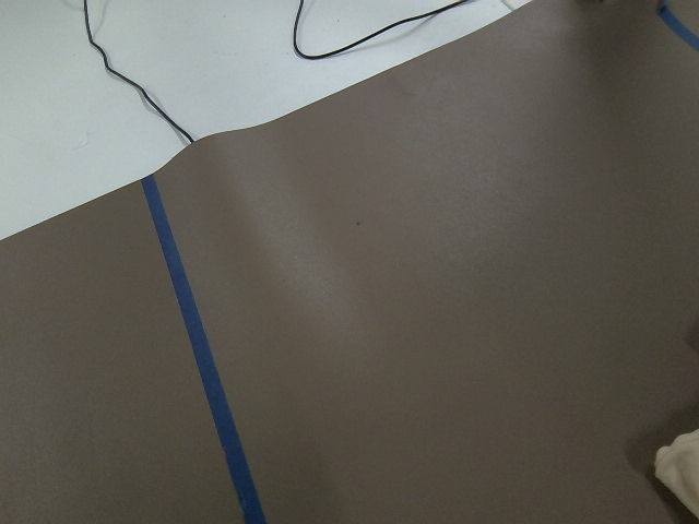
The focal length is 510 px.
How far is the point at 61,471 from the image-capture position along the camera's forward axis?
0.28 metres

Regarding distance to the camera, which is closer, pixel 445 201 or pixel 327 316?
pixel 327 316

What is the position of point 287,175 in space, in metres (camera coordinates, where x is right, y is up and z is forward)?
(-0.044, 0.063, 0.357)

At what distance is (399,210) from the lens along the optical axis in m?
0.33

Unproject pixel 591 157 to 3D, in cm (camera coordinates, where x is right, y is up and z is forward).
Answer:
(15.5, 6.9, 32.7)

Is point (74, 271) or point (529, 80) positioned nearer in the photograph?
point (74, 271)

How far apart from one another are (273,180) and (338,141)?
0.179 ft

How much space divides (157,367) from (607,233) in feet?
0.91

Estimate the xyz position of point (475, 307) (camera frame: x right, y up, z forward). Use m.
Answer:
(0.072, -0.024, 0.290)

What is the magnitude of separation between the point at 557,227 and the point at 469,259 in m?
0.06

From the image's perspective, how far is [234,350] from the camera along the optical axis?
29.9 centimetres

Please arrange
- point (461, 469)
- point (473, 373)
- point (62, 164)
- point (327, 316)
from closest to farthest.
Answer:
point (461, 469) < point (473, 373) < point (327, 316) < point (62, 164)

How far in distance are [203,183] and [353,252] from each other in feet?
0.41

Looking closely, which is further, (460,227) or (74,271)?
(74,271)

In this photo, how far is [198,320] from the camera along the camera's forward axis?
1.023 ft

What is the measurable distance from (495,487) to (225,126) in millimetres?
439

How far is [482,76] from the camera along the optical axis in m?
0.38

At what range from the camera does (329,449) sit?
0.867 feet

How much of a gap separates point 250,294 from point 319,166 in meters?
0.10

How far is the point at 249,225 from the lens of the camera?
341mm

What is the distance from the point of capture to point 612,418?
0.823 ft

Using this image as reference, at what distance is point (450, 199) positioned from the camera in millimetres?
328

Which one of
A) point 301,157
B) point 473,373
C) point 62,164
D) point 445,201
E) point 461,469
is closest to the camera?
point 461,469
